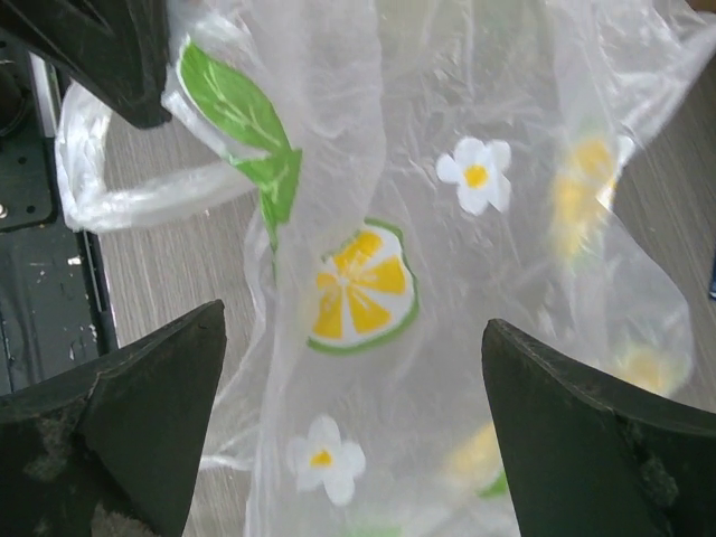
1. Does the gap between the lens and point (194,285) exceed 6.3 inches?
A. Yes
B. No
A.
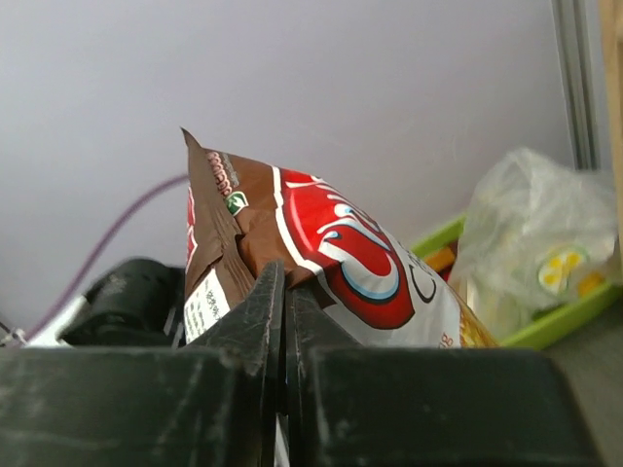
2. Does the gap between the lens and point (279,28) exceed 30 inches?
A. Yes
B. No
B.
